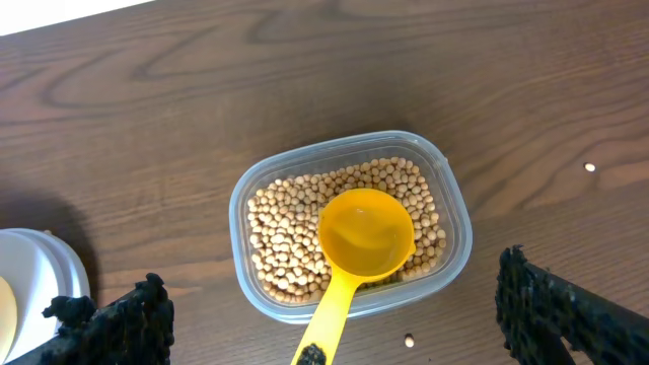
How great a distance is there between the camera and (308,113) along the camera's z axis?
338mm

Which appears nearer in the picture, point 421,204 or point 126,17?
point 421,204

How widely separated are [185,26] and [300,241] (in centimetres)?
30.4

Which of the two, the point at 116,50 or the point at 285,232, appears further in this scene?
the point at 116,50

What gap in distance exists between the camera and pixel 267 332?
27.1 centimetres

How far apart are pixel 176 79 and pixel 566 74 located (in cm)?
41.5

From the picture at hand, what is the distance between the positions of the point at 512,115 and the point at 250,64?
27.8 centimetres

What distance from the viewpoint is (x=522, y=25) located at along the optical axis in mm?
363

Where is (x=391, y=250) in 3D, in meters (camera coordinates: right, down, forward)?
(0.048, 0.048, 0.223)

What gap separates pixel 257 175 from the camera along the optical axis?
0.242m

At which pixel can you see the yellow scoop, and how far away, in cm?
[362,243], 23.0 cm

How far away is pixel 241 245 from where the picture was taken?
228 mm

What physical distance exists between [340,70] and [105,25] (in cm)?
29.0

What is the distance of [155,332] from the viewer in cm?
9.0

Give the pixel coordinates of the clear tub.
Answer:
(293, 241)

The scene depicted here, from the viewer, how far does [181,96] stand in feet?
1.160

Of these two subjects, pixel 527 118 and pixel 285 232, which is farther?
pixel 527 118

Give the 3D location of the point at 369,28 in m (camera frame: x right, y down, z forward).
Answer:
(0.055, -0.172, 0.371)

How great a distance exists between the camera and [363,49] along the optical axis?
36.2 cm
